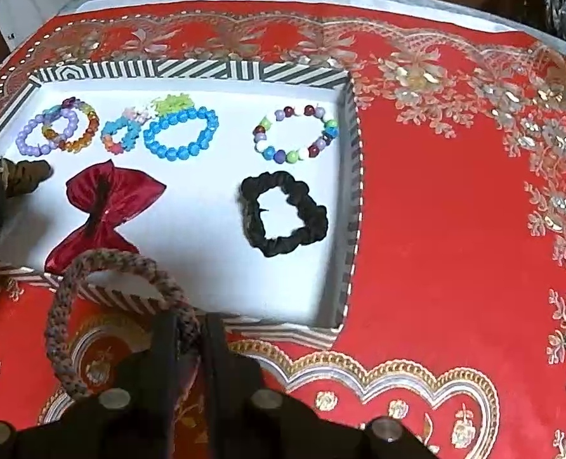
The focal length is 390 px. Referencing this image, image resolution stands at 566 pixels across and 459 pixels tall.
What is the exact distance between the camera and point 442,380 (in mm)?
213

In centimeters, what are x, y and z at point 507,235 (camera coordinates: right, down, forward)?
(18.1, 0.5, 27.2)

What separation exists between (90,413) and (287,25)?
1.547 ft

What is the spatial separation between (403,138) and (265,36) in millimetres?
213

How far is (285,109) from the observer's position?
1.068 feet

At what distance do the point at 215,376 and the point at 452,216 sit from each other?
24.4 centimetres

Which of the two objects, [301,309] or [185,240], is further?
[185,240]

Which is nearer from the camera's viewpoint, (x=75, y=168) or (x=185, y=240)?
(x=185, y=240)

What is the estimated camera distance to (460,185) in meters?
0.298

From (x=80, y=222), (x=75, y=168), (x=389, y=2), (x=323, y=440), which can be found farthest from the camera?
(x=389, y=2)

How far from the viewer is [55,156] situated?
0.993 ft

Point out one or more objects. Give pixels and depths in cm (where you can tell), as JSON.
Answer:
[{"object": "red bow", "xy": [105, 215], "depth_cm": 24.8}, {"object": "brown braided hair tie", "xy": [66, 296]}, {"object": "black scrunchie", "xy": [282, 215], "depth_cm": 27.2}]

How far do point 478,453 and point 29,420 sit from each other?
0.908 feet

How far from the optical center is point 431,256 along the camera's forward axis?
261mm

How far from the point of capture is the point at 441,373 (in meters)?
0.216

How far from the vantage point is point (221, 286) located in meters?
0.241

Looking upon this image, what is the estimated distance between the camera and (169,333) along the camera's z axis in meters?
0.105

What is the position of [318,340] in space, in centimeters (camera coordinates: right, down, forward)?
(2.1, 5.9, 20.4)
